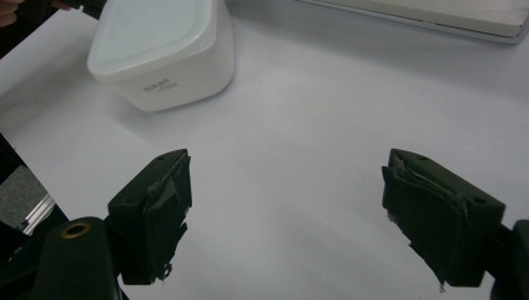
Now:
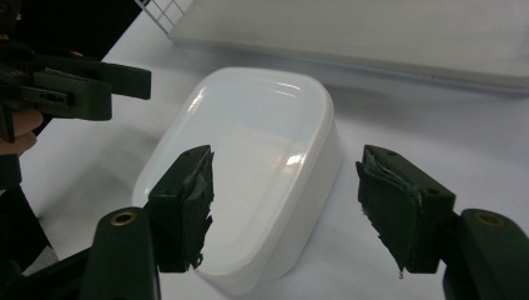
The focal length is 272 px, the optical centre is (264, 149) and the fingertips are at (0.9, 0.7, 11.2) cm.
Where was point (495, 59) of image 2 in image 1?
[492, 10]
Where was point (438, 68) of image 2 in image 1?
[443, 14]
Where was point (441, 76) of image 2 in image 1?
[442, 24]
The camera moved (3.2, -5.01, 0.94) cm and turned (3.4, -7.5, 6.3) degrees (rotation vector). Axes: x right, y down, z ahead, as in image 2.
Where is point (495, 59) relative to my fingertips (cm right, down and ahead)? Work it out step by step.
In image 1: (492, 10)
Lens distortion: small
Without the rotation = (492, 10) rotated by (-3.4, 7.5, -6.3) degrees = (533, -14)
Parallax in y = -14 - 59 = -73 px
Pixels from centre = -14 - 149 = -163 px
Depth = (focal length · move down - pixels from centre · move ahead) / parallax = (272 · (-5.01) - (-163) · 0.94) / (-73) = (-1362.72 - (-153.22)) / (-73) = -1209.5 / (-73) = 16.6 cm
Right of the camera ≈ 14.3 cm
Down from the camera ≈ -5.6 cm
From the fingertips = (right, down, depth) - fingertips = (14.3, -5.6, 16.6) - (0.9, 0.7, 11.2) = (13.4, -6.3, 5.4) cm
Between the fingers? no
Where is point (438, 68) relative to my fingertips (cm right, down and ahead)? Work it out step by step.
In image 1: (443, 14)
Lens distortion: small
Without the rotation = (443, 14) rotated by (-3.4, 7.5, -6.3) degrees = (475, 0)
Parallax in y = 0 - 68 = -68 px
Pixels from centre = 0 - 149 = -149 px
Depth = (focal length · move down - pixels from centre · move ahead) / parallax = (272 · (-5.01) - (-149) · 0.94) / (-68) = (-1362.72 - (-140.06)) / (-68) = -1222.66 / (-68) = 18.0 cm
Right of the camera ≈ 11.7 cm
Down from the camera ≈ -5.4 cm
From the fingertips = (right, down, depth) - fingertips = (11.7, -5.4, 18.0) - (0.9, 0.7, 11.2) = (10.8, -6.1, 6.8) cm
Between the fingers? no
